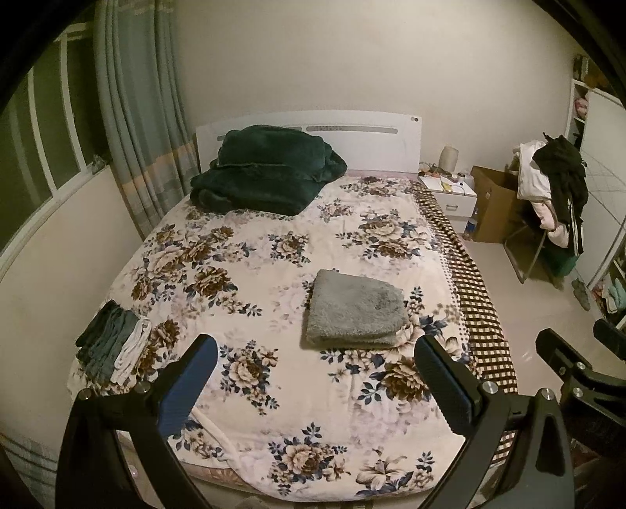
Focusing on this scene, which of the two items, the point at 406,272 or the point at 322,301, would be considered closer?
the point at 322,301

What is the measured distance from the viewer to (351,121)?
147.1cm

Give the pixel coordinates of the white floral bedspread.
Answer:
(297,251)

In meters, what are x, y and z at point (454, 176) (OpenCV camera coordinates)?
(1.124, -0.713, 1.592)

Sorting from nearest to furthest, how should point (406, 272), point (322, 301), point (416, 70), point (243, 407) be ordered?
point (243, 407), point (322, 301), point (406, 272), point (416, 70)

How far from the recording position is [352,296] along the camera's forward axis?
72.6 centimetres

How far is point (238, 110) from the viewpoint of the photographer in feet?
4.834

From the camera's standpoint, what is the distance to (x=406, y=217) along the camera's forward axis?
115.7 cm

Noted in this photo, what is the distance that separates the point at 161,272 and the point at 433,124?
6.612ft

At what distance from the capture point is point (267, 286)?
0.865m

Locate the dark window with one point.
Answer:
(35, 129)

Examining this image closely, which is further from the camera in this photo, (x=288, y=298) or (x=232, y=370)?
(x=288, y=298)

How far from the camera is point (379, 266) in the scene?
3.018ft

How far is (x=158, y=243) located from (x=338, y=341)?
1.032m

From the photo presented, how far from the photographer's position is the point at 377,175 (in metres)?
1.555

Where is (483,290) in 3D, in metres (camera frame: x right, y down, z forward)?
(0.667, 0.099, 0.769)

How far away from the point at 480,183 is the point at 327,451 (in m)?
2.040

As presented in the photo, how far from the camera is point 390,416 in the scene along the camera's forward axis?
51.9 cm

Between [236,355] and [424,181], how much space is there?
5.349 ft
